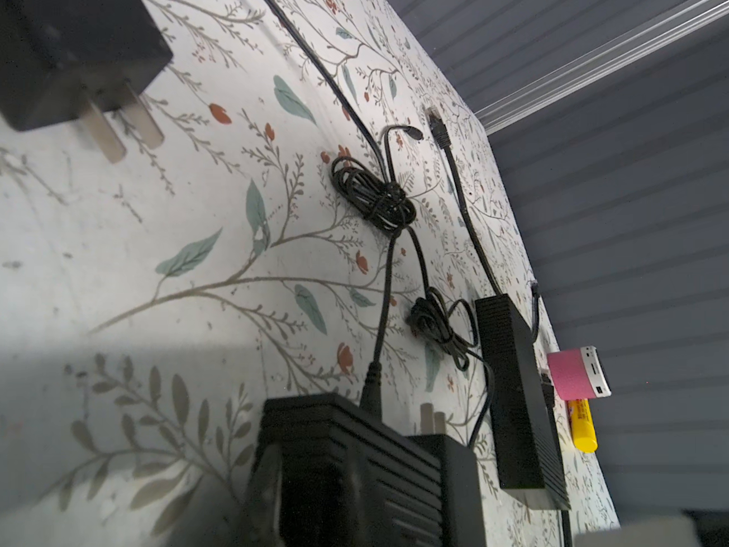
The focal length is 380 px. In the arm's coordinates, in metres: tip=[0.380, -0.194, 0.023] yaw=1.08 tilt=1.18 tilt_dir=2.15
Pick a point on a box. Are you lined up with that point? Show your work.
Box: at (305, 425)
Where the gripper would land, going straight down: (307, 470)
Gap right in the image: about 0.000 m
Gap up in the image: about 0.010 m
Image right, in the arm's axes = (cos(yaw), sin(yaw)) = (cos(1.08), sin(1.08)) = (0.471, 0.882)
Image up, in the arm's axes = (-sin(yaw), cos(yaw)) = (-0.882, 0.471)
Move = gap right * image right + gap up * image up = 0.000 * (0.471, 0.882) + 0.010 * (-0.882, 0.471) = (-0.009, 0.005) m
New position = tip + move = (0.380, -0.194) + (-0.009, 0.005) = (0.371, -0.189) m
Length of the move = sqrt((-0.009)^2 + 0.005^2) = 0.010 m
Lined up (within 0.02 m)? 0.010 < 0.02, so yes
